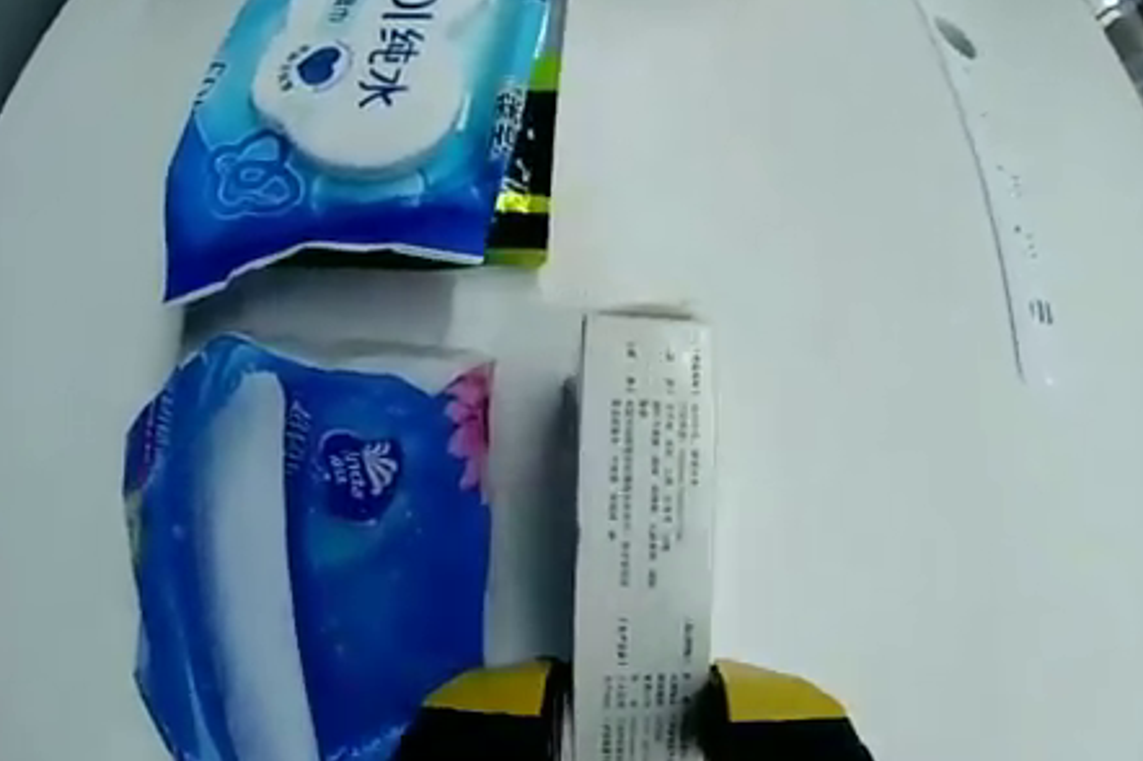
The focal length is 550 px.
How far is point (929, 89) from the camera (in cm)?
24.9
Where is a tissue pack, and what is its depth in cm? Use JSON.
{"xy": [316, 560], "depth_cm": 8.7}
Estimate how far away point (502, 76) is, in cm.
13.8
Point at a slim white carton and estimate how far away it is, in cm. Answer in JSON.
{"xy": [640, 573], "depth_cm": 10.4}
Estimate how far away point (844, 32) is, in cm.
23.5
